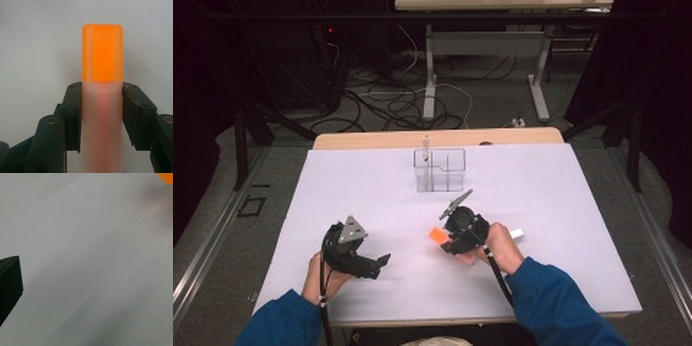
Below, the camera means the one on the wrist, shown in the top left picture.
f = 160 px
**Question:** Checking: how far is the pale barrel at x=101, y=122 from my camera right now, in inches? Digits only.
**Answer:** 3.4

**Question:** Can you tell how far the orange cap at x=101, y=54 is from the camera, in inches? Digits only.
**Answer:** 3.3

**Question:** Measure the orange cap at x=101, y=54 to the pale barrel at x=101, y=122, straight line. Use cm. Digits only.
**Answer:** 3.7

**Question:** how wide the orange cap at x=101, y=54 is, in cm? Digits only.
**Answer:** 2.2

